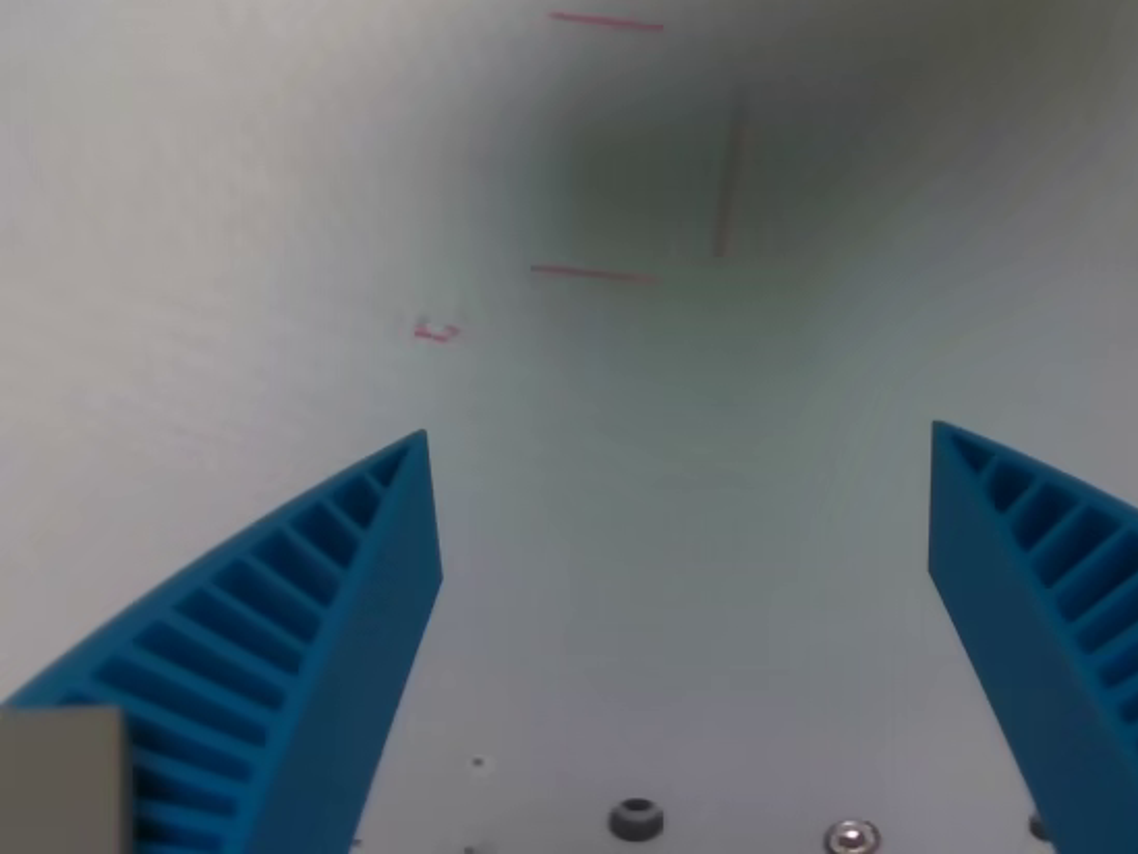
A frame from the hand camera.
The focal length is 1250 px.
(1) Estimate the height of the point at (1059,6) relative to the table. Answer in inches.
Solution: The point at (1059,6) is 0.0 inches above the table.
